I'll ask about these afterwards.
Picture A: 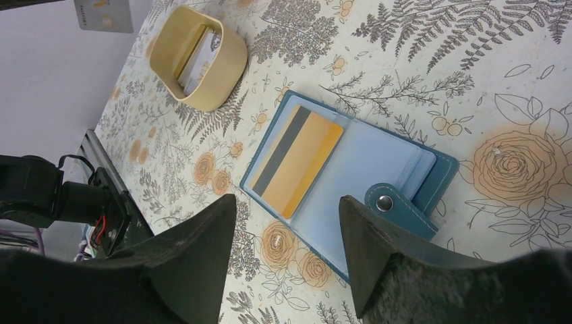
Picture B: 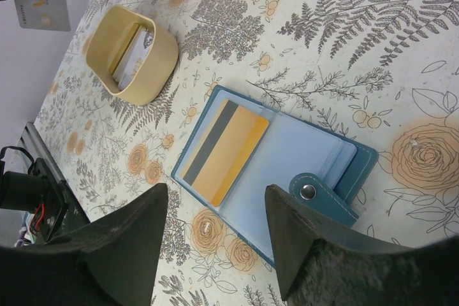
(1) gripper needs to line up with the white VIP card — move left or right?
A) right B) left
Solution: B
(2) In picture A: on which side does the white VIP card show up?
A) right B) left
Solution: B
